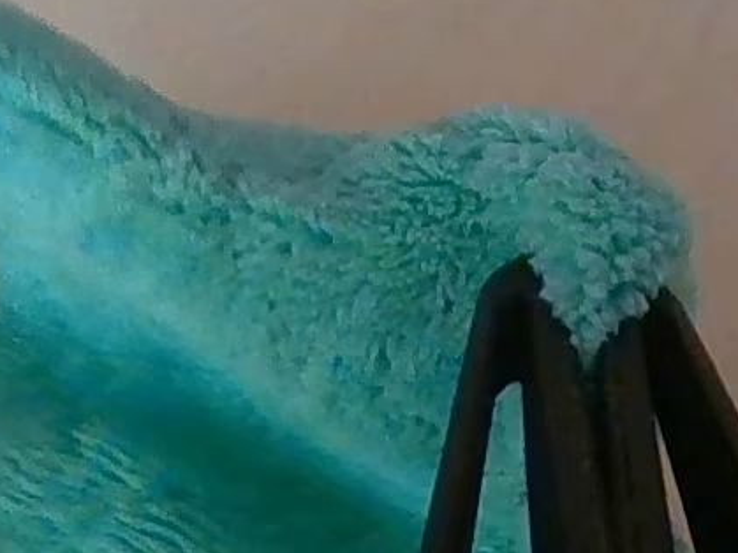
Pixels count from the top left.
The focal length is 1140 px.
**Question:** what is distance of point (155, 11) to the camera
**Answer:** 0.264 metres.

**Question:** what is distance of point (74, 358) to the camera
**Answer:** 0.187 metres.

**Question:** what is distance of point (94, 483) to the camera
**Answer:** 0.170 metres.

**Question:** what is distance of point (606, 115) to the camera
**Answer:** 0.247 metres.

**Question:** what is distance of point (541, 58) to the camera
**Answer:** 0.255 metres.

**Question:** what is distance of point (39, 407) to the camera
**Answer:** 0.181 metres.

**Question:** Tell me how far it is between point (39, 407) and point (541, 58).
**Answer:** 0.136 metres.

